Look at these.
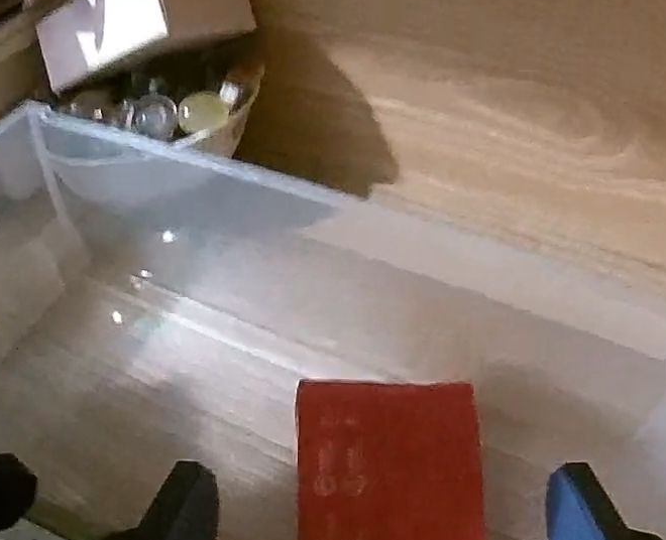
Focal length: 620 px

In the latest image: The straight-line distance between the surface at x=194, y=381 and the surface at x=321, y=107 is 6.0 inches.
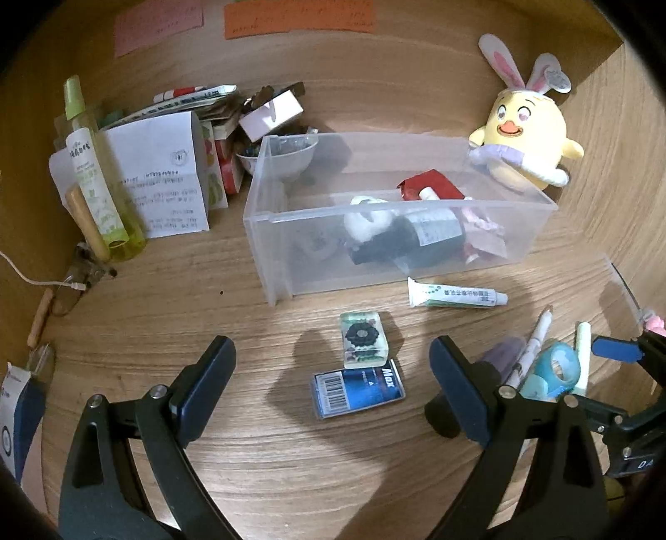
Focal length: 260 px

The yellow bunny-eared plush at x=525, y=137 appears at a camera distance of 9.9 inches.
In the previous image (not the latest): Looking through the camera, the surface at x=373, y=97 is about 11.4 inches away.
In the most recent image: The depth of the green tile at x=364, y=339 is 5.7 inches.
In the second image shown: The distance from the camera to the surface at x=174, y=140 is 7.1 inches.
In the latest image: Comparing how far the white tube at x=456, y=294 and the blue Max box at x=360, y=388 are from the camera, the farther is the white tube.
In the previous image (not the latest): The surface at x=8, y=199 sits 8.8 inches from the camera.
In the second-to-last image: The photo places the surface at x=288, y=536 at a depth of 7.2 inches.
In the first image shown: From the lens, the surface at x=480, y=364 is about 7.9 inches away.
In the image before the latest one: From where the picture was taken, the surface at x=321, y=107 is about 11.9 inches away.
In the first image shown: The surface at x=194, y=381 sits 8.9 inches from the camera.
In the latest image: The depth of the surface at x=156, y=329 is 6.5 inches.
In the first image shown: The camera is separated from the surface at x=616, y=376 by 6.9 inches.
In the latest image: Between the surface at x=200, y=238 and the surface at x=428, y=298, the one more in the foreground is the surface at x=428, y=298.
